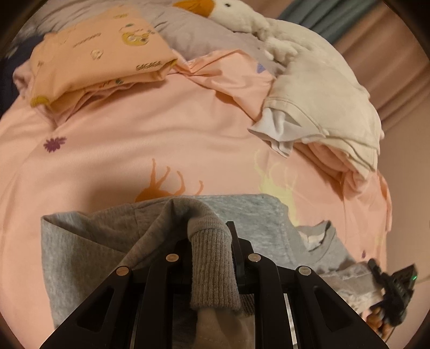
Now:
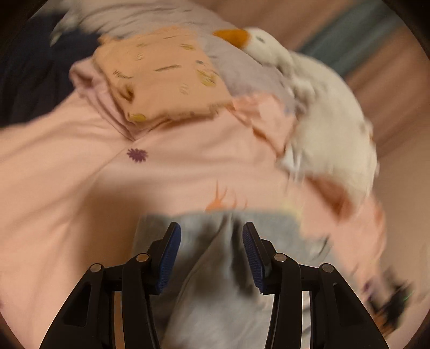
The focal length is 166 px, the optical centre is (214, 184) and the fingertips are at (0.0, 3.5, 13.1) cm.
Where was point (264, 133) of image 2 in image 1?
[230, 95]
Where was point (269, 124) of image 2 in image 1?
[236, 84]
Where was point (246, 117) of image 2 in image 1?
[205, 80]
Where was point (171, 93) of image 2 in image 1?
[80, 62]
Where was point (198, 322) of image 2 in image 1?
out of view
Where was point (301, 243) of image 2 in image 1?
[293, 232]
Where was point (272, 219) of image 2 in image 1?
[241, 205]
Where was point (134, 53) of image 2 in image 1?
[62, 38]
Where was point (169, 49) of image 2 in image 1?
[98, 23]
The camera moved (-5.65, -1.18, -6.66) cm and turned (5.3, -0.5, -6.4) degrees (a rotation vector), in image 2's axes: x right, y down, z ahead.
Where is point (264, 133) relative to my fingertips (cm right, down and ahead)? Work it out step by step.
In image 1: (230, 95)
Lens distortion: large, but it mostly cancels out here
With the camera's turn undone = (230, 95) rotated by (-5.3, 0.5, 6.4) degrees = (239, 116)
Parallax in x = 239 - 264 = -25 px
Pixels from centre = 239 - 214 = 25 px
Depth = (focal length * move right - pixels from centre * move ahead) / parallax = (166 * (-5.65) - 25 * (-6.66)) / (-25) = (-937.9 - (-166.5)) / (-25) = -771.4 / (-25) = 30.9 cm
Right of the camera ~ 10.0 cm
Down from the camera ~ -10.1 cm
From the fingertips = (right, down, depth) - fingertips = (10.0, -10.1, 30.9) - (0.0, 3.5, 13.1) = (10.0, -13.6, 17.8) cm
Between the fingers? no
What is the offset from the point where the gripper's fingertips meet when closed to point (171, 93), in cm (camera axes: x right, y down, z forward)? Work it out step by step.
In image 1: (80, 62)
Lens distortion: too large to triangulate
Depth ~ 15.5 cm
Right of the camera ~ -4.6 cm
Down from the camera ~ -9.8 cm
From the fingertips = (right, down, depth) - fingertips = (-4.6, -9.8, 15.5) - (0.0, 3.5, 13.1) = (-4.6, -13.3, 2.4) cm
Between the fingers? no
